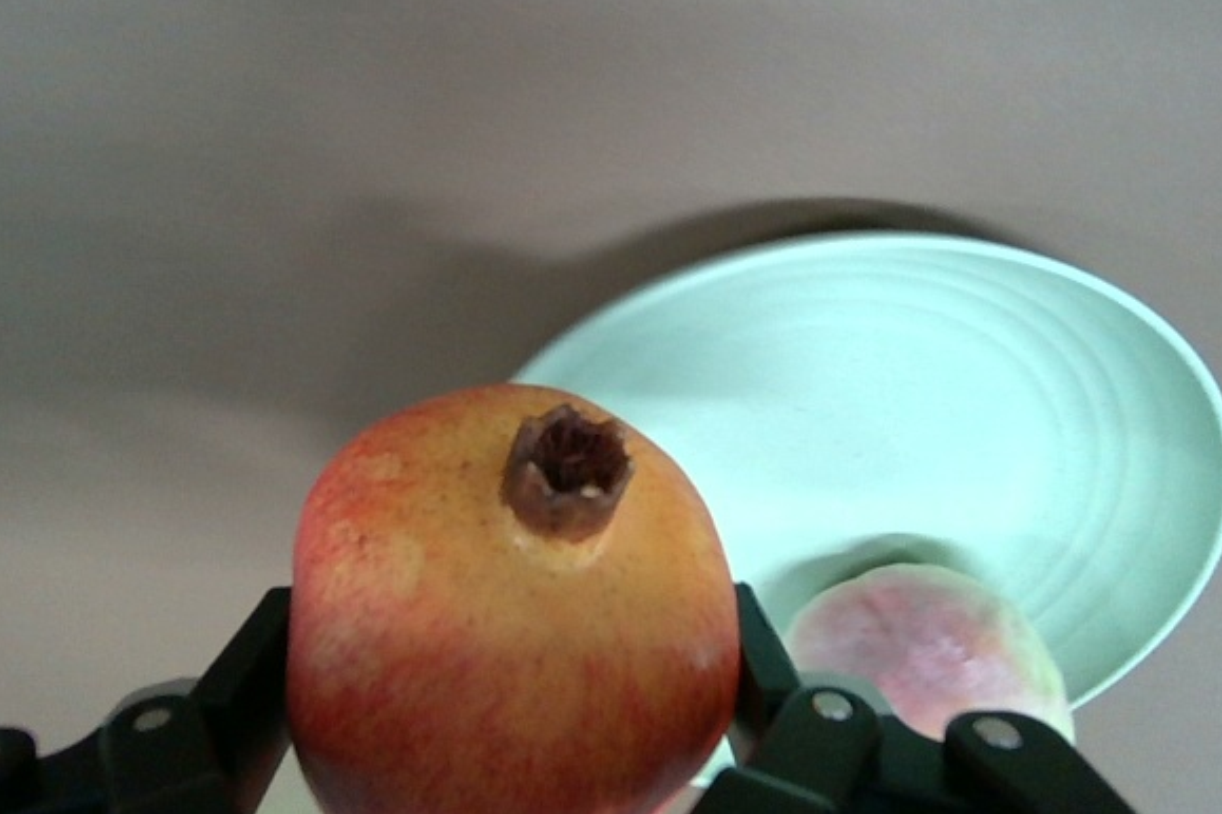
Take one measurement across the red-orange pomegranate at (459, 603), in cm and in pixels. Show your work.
Physical size: about 6.9 cm
Edges: (292, 603), (735, 603)
Size in the image = 735 - 292 = 443 px
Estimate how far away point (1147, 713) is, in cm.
30.4
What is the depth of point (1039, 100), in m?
0.19
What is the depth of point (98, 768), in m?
0.10
